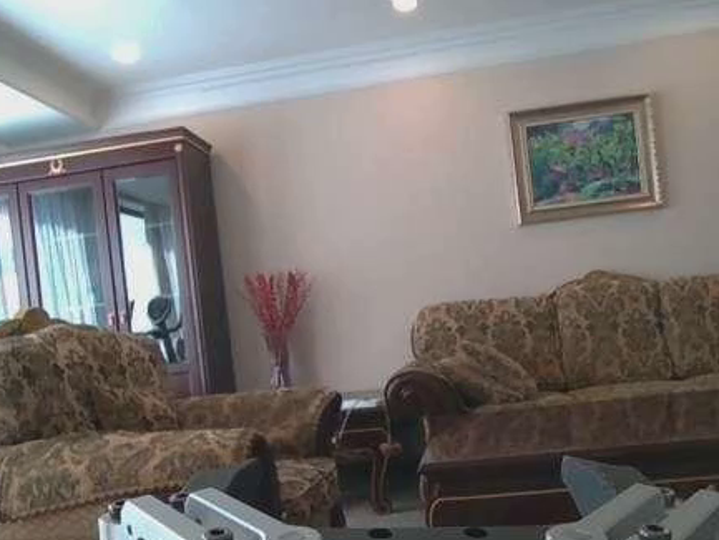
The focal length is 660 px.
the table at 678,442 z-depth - 1.541 metres
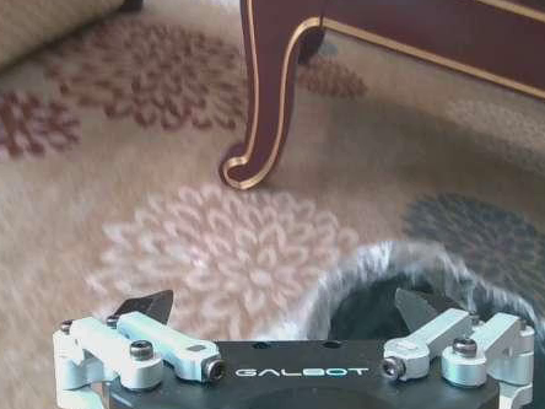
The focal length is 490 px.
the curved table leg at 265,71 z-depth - 0.703 metres
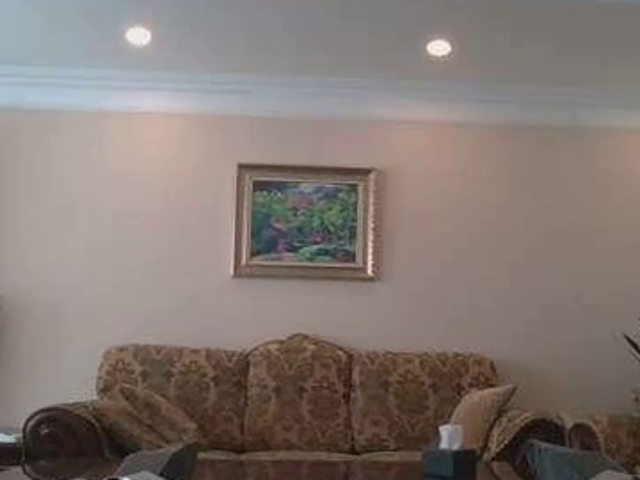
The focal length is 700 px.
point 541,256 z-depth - 3.861 metres
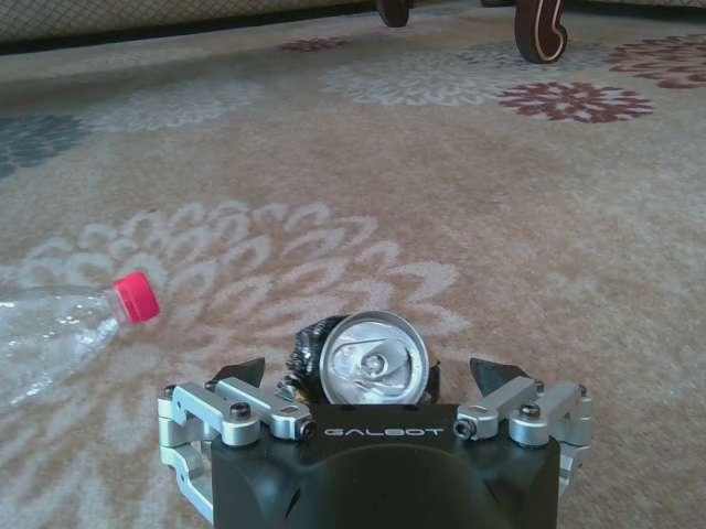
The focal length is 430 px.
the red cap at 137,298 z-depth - 0.265 metres
